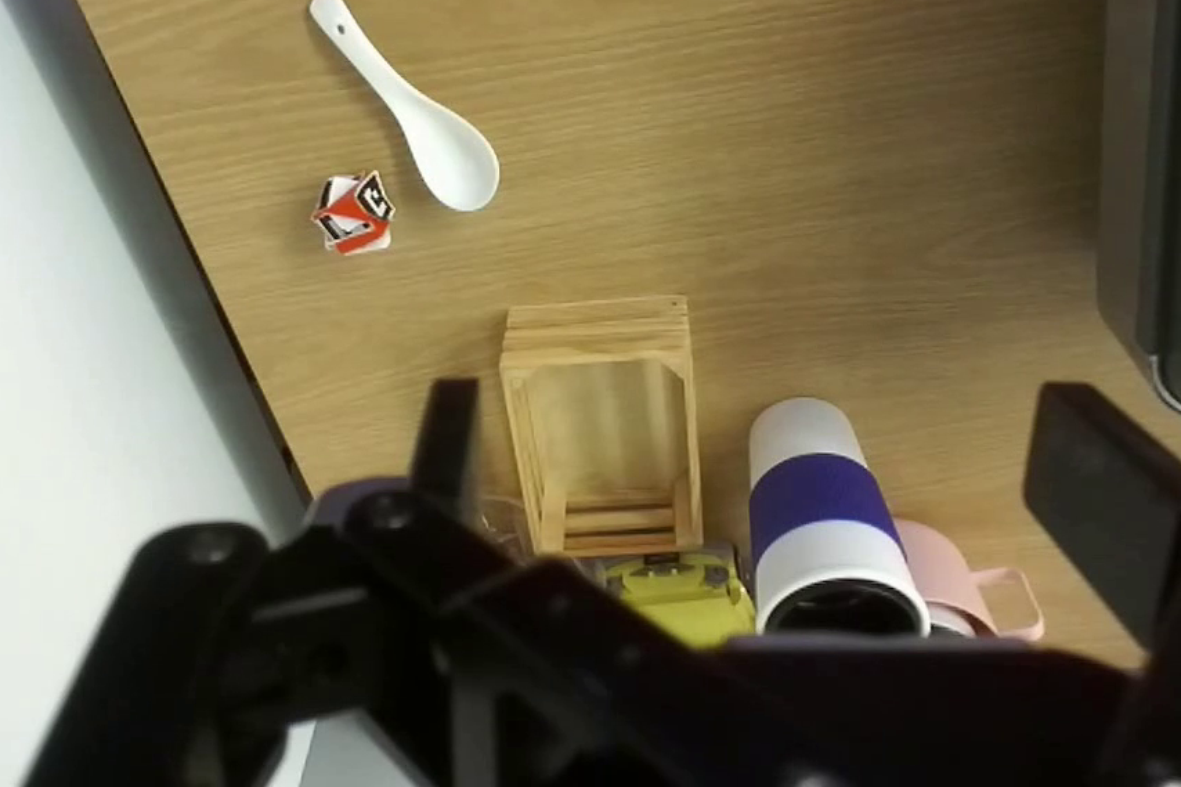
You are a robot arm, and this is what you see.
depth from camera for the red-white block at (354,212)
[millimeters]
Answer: 565
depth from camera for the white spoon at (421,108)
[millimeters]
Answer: 547
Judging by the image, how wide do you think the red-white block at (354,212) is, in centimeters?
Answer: 4.5
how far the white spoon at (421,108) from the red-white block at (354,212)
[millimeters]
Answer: 70
